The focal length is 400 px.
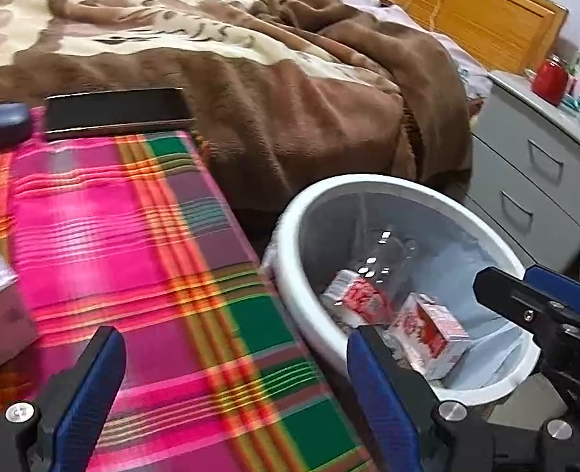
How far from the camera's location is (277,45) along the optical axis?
2.299 feet

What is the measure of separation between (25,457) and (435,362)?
33.4 centimetres

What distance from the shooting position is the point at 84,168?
0.300 m

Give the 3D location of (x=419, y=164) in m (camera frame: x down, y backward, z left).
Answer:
(-0.148, -0.803, -0.276)

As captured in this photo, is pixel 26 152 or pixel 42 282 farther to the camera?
pixel 26 152

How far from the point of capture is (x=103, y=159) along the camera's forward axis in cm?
31.4

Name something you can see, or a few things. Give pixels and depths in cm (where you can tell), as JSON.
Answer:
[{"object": "clear bottle", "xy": [364, 285]}, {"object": "plaid cloth", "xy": [140, 266], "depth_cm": 24.6}, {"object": "brown blanket", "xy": [179, 52], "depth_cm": 60.3}, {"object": "white bin", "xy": [297, 227], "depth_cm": 30.2}, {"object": "small carton", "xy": [432, 330], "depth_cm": 33.9}]

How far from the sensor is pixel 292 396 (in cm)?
20.7

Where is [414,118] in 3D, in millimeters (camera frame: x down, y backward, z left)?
(-236, -767, -259)

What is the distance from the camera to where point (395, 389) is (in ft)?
0.292

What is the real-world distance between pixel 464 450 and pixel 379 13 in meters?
1.183

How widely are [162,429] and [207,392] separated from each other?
0.032 m

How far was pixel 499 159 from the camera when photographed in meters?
0.810

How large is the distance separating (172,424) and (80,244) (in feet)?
0.460

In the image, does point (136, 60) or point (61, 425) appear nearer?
point (61, 425)

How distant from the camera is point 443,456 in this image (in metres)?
0.070

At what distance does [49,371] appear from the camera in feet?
0.573

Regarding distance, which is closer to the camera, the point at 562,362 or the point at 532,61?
the point at 562,362
